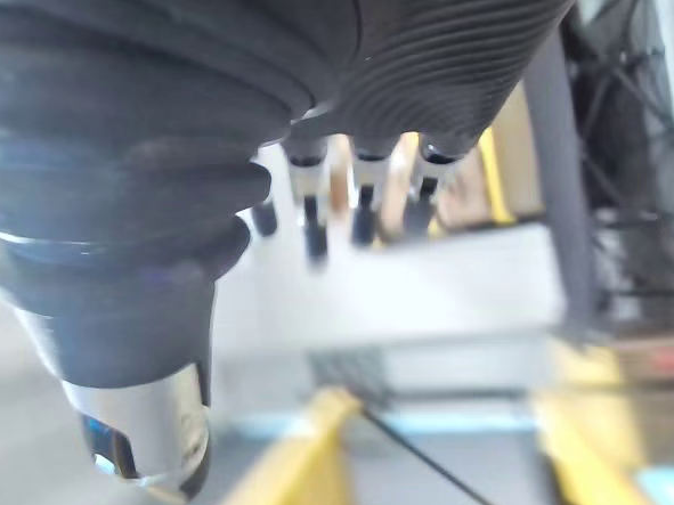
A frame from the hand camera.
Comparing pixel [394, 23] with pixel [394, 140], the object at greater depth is pixel [394, 140].
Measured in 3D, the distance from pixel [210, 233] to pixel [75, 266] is 22 mm.
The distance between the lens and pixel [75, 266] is 53 mm.
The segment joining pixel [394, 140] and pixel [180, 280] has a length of 101 mm.
